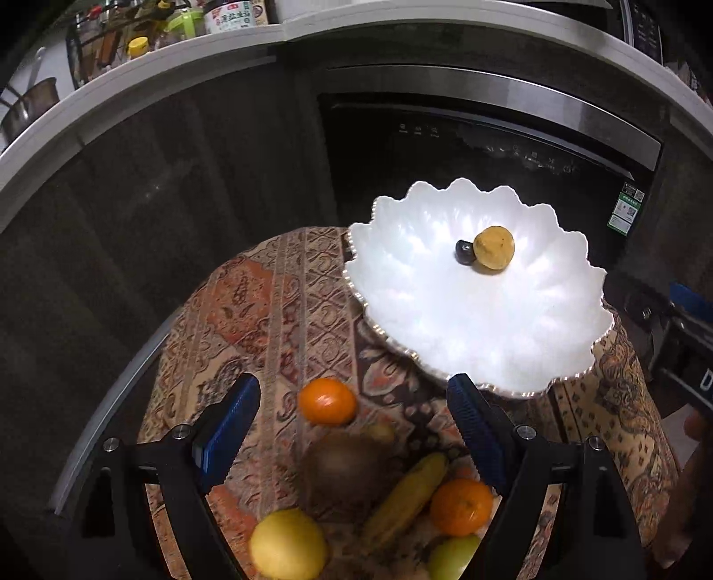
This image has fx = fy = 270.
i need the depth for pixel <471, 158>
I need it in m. Roughly 0.362 meters.
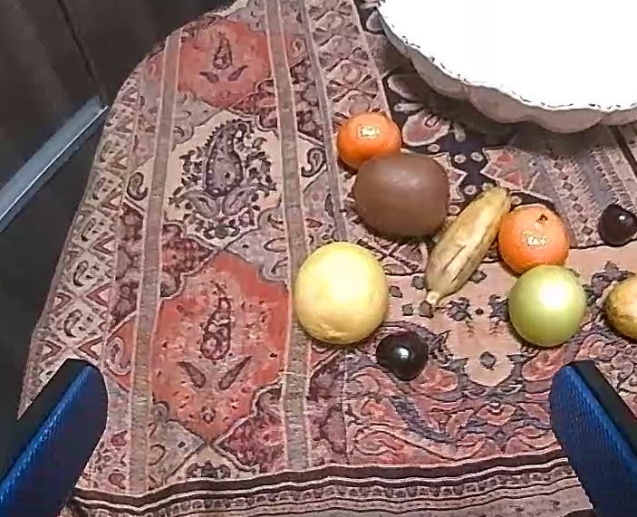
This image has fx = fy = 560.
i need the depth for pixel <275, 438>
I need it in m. Roughly 0.310 meters.
